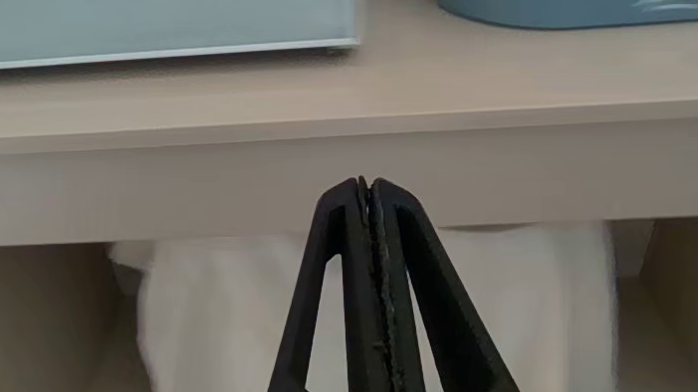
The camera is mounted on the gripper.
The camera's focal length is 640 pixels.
The distance from the camera to the spot at [280, 142] is 44.1 centimeters.
The depth of the spot at [3, 99] is 47.3 centimeters.
Between the spot at [185, 261] and the spot at [465, 96], the lens is nearest to the spot at [465, 96].
The image puts the spot at [138, 118] at a depth of 44.3 centimeters.
The direct distance between the spot at [280, 142] and the spot at [465, 96] works out to 12.9 centimeters.
Measured from the camera, the spot at [671, 317] is 88.8 centimeters away.
A string stretched from the spot at [138, 118] to the spot at [185, 261] would measure 22.8 centimeters.
In this image, the depth of the spot at [683, 305] is roughly 86.1 centimeters.
